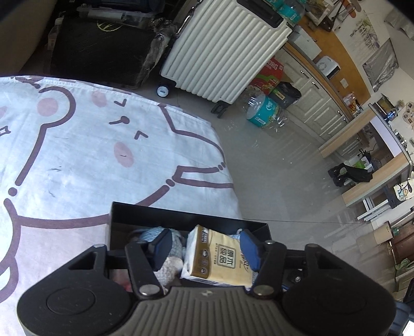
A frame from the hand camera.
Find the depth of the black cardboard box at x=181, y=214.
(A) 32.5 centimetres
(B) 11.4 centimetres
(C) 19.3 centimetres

(C) 19.3 centimetres

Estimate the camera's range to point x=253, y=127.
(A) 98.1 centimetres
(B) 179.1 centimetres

(A) 98.1 centimetres

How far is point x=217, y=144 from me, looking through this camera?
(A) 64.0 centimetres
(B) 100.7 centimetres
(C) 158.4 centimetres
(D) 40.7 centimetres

(D) 40.7 centimetres

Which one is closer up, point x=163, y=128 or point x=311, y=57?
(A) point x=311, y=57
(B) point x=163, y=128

(B) point x=163, y=128

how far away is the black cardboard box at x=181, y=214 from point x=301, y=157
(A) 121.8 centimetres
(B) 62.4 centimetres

(A) 121.8 centimetres

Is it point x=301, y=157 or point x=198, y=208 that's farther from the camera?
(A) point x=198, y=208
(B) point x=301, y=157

(B) point x=301, y=157

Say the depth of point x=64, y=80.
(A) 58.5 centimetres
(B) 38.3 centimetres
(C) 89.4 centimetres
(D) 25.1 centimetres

(D) 25.1 centimetres

